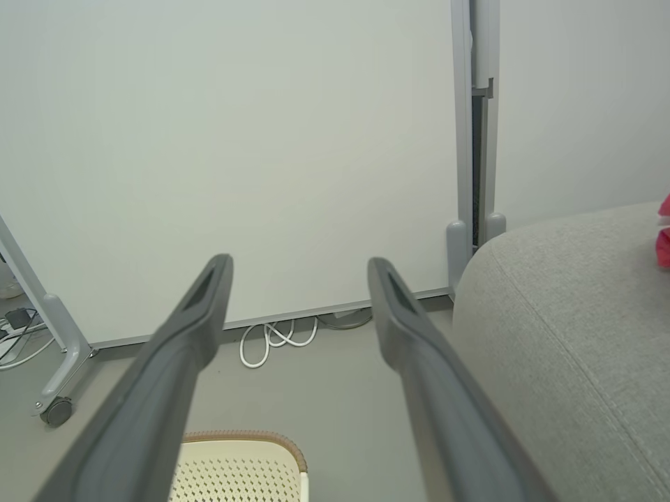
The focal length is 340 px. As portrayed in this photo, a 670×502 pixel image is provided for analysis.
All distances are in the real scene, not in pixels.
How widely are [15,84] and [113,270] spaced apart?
15.73 inches

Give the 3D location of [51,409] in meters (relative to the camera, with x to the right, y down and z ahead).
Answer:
(-0.620, 0.349, 0.676)

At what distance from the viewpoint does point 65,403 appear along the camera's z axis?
0.70 metres

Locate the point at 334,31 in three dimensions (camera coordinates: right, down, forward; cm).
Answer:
(-0.1, -35.8, 54.7)

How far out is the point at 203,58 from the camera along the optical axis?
0.55m

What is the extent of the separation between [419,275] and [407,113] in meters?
0.34

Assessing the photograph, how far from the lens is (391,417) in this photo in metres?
0.62

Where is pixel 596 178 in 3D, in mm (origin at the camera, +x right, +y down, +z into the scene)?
(503, -141, 689)

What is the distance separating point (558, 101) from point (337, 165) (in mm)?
400

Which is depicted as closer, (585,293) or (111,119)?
(585,293)

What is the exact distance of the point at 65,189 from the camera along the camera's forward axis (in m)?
0.63

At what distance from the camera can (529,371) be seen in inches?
12.05

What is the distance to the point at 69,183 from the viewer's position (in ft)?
2.06

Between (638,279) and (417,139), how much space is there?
1.375 ft

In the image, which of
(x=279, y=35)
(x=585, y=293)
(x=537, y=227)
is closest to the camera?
(x=585, y=293)

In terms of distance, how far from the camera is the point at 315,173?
2.141 ft

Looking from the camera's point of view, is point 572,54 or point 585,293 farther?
point 572,54

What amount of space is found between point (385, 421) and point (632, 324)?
44.5 centimetres

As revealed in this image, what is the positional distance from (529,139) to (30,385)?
4.319 feet

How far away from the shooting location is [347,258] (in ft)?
2.43

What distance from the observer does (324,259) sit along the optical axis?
73.9 centimetres

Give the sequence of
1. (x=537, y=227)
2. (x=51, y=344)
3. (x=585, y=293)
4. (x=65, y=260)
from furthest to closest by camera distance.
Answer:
(x=51, y=344) → (x=65, y=260) → (x=537, y=227) → (x=585, y=293)
